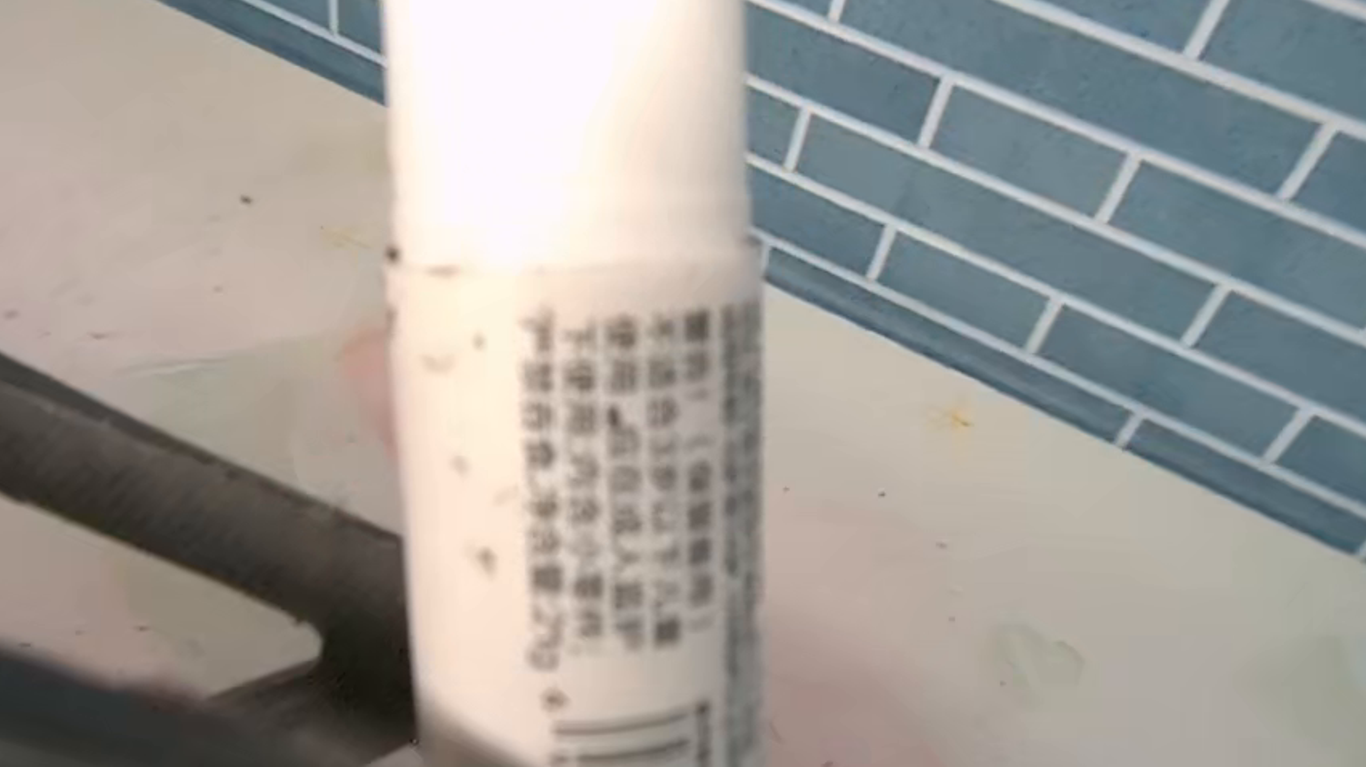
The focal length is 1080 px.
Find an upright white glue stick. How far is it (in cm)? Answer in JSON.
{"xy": [575, 488], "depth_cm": 6.4}
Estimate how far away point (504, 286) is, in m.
0.063
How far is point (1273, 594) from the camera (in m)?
0.507
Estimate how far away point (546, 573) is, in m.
0.065
